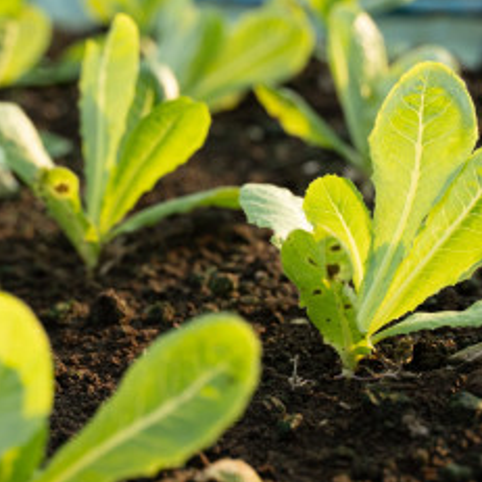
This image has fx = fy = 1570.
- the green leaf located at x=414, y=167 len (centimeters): 10.0
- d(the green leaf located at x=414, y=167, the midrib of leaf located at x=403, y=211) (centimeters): 1.8
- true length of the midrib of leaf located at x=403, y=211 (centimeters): 9.8
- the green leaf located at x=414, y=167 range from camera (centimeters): 59.4
